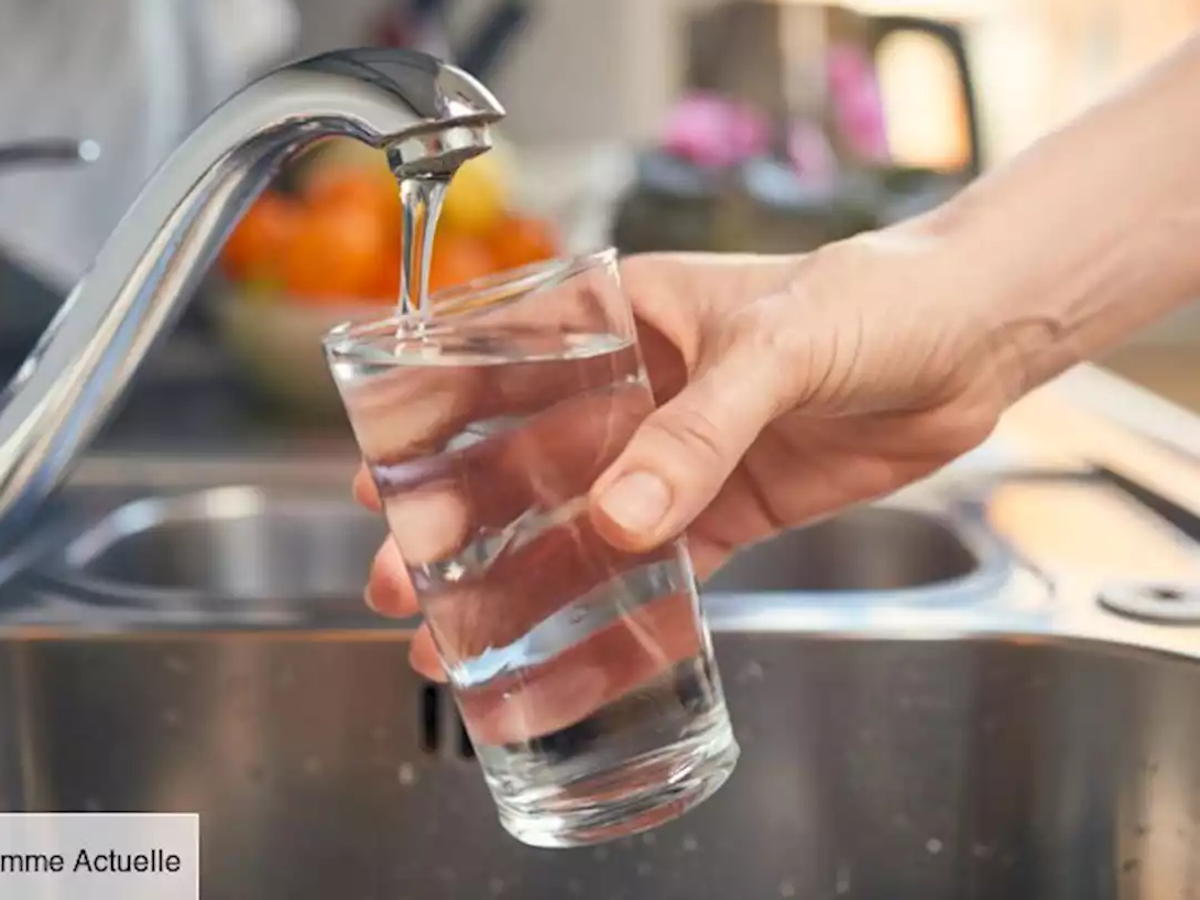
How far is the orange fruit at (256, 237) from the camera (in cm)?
106.9
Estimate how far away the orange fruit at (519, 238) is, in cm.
108.9
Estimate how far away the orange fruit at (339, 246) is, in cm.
102.3
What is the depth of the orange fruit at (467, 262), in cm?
103.3
